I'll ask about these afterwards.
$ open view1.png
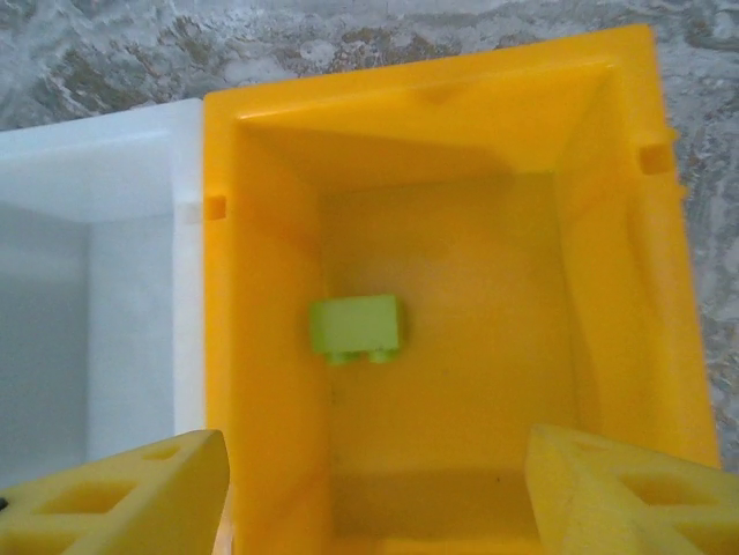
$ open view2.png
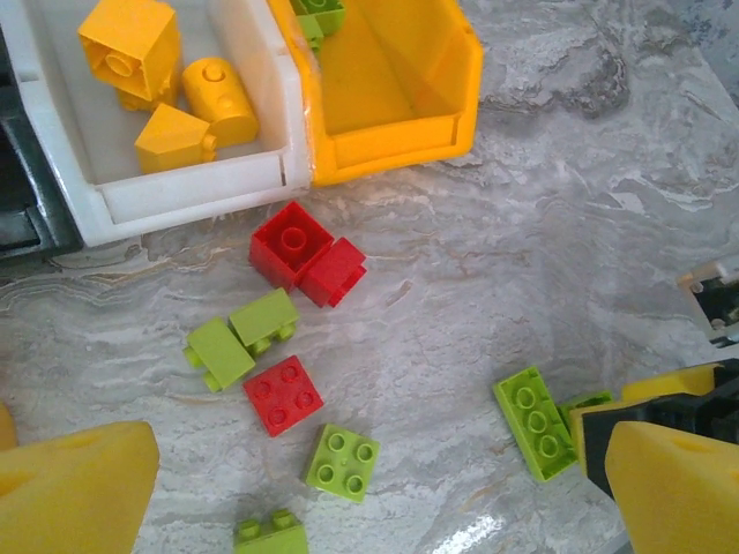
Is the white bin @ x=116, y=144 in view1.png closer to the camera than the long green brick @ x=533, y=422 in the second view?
yes
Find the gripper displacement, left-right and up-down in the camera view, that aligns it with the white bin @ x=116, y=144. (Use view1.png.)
8 cm to the left, then 5 cm up
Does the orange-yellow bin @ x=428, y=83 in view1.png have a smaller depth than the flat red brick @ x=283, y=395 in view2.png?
yes
